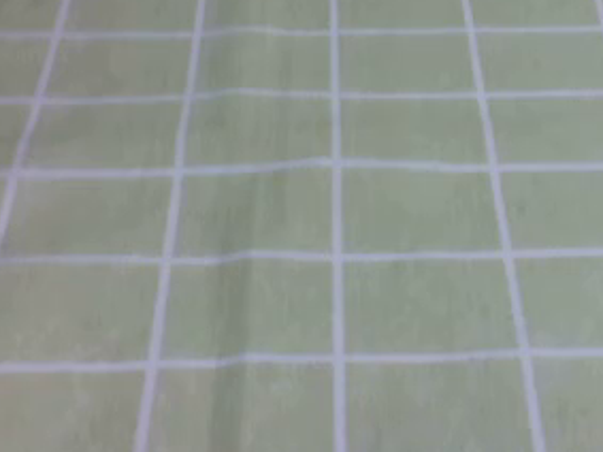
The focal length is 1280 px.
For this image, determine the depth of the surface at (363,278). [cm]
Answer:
35.4 centimetres.
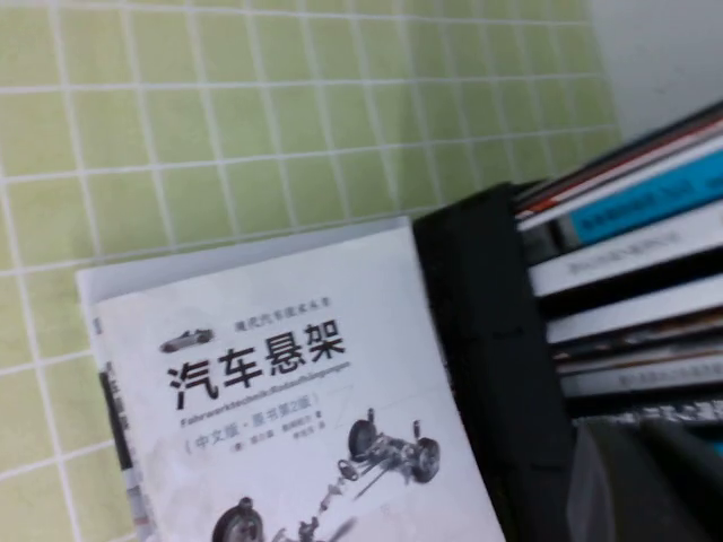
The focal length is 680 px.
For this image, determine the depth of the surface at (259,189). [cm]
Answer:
44.3 centimetres.
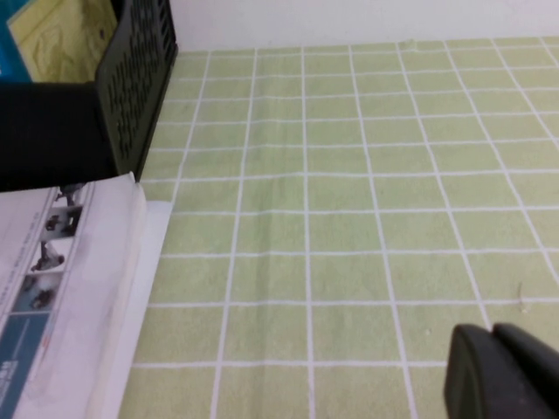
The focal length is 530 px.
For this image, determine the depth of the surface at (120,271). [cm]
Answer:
28.5 centimetres.
